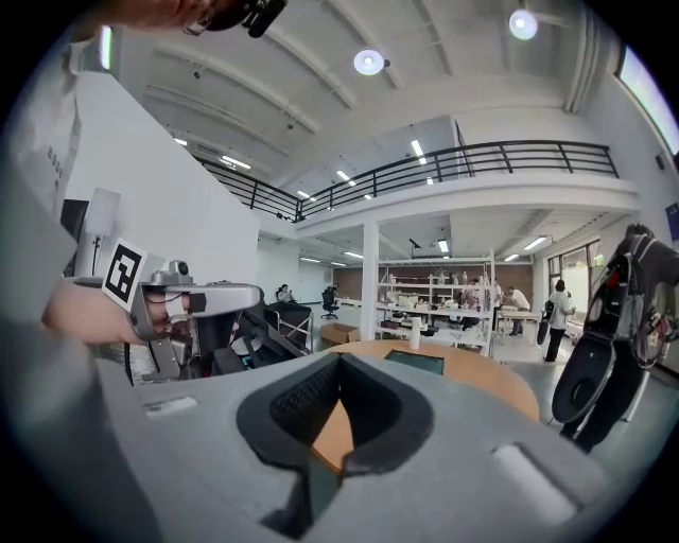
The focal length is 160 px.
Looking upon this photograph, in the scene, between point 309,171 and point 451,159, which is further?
point 309,171

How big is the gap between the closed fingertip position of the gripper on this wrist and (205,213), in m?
2.18

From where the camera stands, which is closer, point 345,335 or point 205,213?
point 205,213

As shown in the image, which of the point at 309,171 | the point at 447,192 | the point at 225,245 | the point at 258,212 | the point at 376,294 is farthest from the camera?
the point at 309,171

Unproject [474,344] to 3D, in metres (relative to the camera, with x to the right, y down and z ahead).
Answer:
(2.014, 1.098, 1.882)

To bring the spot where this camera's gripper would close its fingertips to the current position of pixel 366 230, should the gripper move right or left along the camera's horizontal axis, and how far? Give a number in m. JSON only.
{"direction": "right", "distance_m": 0.501}

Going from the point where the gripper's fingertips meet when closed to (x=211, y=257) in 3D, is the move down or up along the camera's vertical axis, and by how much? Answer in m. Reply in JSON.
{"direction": "up", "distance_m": 0.215}

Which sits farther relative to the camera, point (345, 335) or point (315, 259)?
point (315, 259)

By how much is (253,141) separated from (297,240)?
4.04 metres

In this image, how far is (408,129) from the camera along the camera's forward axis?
11.919 ft

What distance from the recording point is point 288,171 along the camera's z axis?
5.14 meters

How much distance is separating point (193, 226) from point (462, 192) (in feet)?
11.83

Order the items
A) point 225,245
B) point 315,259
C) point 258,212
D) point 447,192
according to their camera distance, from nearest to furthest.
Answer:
1. point 225,245
2. point 447,192
3. point 258,212
4. point 315,259

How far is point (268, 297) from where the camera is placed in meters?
4.99

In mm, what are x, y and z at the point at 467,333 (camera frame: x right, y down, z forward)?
(2149, 1059, 2219)

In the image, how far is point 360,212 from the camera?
10.273 ft

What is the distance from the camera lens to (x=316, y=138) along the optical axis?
4.34 meters

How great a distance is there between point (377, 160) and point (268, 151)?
398.8 centimetres

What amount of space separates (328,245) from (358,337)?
3131 millimetres

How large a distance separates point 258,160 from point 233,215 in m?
5.29

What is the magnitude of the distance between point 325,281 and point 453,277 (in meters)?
5.47

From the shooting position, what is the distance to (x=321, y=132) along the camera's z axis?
4.19 meters

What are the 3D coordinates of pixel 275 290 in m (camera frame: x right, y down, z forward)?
(-2.223, 0.630, 5.176)

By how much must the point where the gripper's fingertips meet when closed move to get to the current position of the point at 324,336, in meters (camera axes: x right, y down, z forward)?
(-0.315, 1.184, 2.795)

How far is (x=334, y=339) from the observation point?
2746 millimetres

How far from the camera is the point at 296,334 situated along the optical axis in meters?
1.71

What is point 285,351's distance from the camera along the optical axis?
0.81 meters
